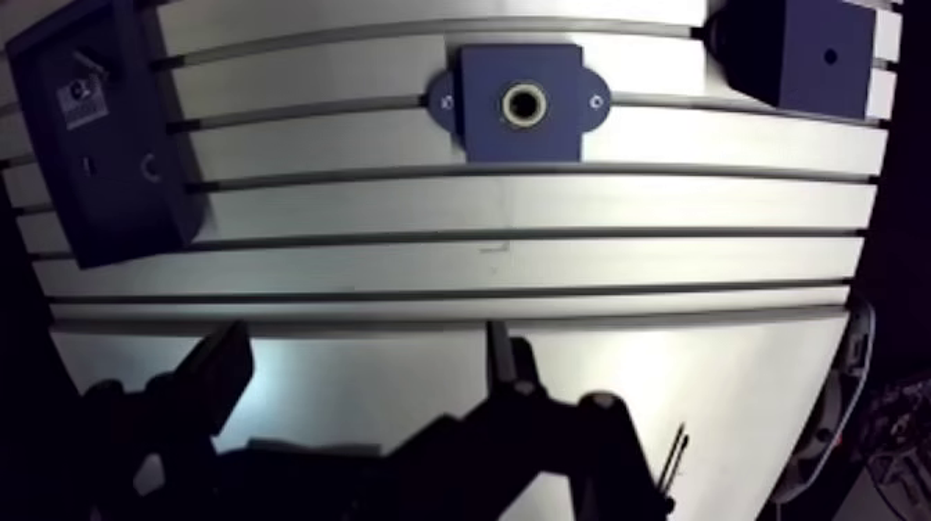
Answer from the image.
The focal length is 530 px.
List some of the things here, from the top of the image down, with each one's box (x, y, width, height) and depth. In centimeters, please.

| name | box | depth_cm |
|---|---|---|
| dark blue box | [7, 0, 195, 267] | 32.9 |
| dark blue box | [705, 0, 171, 119] | 24.3 |

